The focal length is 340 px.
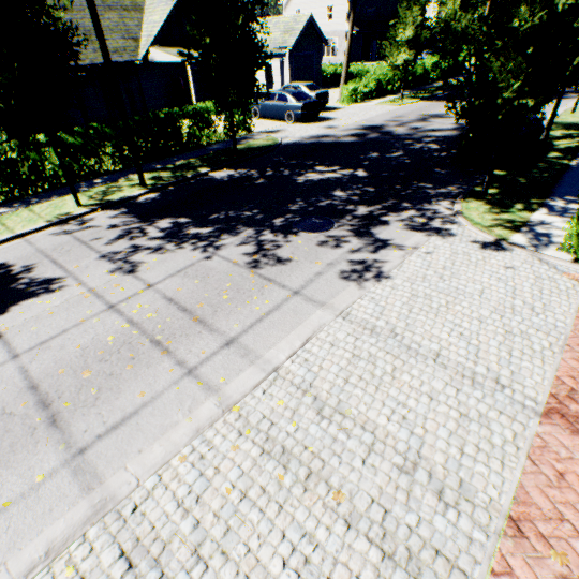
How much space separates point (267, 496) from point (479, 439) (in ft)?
9.07

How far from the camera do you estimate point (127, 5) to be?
79.7 ft

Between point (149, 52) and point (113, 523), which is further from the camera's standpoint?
point (149, 52)

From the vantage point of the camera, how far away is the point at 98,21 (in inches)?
391

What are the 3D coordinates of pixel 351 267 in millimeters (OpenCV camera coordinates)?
(1372, -478, 7784)

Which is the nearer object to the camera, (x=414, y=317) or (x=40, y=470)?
(x=40, y=470)

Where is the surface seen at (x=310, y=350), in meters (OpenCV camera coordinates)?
(0.34, 1.02, 5.69)

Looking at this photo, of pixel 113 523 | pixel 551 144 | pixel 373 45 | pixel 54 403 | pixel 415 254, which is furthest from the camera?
pixel 373 45

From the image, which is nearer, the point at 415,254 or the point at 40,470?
the point at 40,470

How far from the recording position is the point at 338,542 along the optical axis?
3.42 m

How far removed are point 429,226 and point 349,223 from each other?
210cm

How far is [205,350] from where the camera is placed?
18.9 feet

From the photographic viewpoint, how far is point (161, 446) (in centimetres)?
433

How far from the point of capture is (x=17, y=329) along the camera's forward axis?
6370 mm

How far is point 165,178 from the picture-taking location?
43.7 feet

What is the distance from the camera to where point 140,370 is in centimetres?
543

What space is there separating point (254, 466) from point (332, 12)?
55072mm

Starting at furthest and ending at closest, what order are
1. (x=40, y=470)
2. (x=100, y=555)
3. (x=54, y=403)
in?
1. (x=54, y=403)
2. (x=40, y=470)
3. (x=100, y=555)

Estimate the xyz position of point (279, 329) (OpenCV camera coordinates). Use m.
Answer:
(-0.19, 0.74, 6.16)

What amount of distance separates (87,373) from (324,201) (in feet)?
27.2

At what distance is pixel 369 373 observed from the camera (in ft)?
17.0

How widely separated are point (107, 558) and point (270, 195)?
1028cm

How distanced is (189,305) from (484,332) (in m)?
5.42
